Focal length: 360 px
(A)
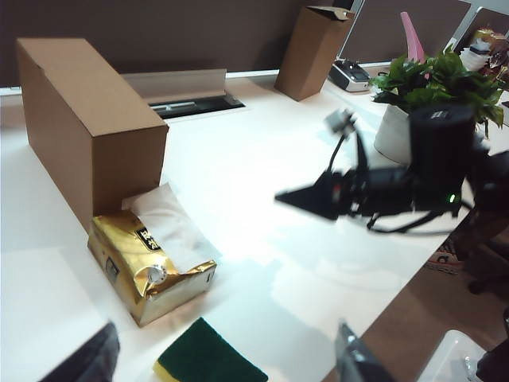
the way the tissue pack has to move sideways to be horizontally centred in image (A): right.
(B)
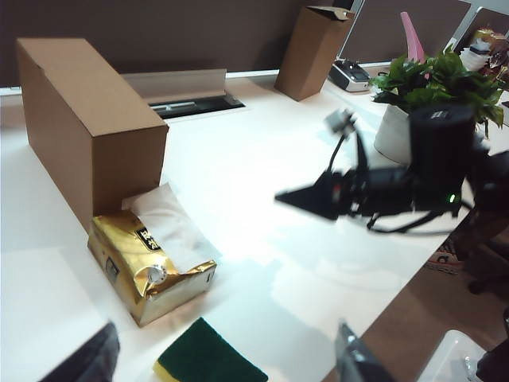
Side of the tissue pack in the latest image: left.
